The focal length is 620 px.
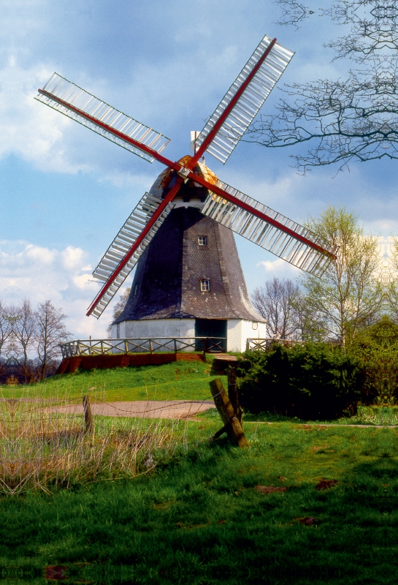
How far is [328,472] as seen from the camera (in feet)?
30.3

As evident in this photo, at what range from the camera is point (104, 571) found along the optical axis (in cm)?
625

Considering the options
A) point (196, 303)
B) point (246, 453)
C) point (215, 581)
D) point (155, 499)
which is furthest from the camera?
point (196, 303)

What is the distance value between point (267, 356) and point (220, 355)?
14564 mm

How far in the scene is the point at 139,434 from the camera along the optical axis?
10.5 m

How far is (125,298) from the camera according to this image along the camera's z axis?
68.2 m

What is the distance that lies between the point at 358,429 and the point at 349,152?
18.4ft

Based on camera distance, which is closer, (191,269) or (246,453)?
(246,453)

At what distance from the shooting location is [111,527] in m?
7.43

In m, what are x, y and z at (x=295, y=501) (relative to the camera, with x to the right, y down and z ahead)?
(1.25, 2.71, 8.03)

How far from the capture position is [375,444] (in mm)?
10664

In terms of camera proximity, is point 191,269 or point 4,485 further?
point 191,269

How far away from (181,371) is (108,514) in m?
19.9

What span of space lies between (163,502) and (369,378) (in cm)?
799

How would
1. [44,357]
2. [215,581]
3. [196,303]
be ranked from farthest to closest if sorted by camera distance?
[44,357] > [196,303] > [215,581]

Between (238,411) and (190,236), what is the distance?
71.9 feet

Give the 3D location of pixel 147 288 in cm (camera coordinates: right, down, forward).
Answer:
(-266, -21, 3212)

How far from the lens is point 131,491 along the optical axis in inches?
342

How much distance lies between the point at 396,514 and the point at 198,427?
590 centimetres

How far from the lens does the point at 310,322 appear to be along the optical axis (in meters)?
32.4

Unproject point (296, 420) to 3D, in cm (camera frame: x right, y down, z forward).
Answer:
(232, 302, 1466)

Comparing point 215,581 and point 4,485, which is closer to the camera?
point 215,581

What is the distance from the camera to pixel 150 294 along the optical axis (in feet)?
105
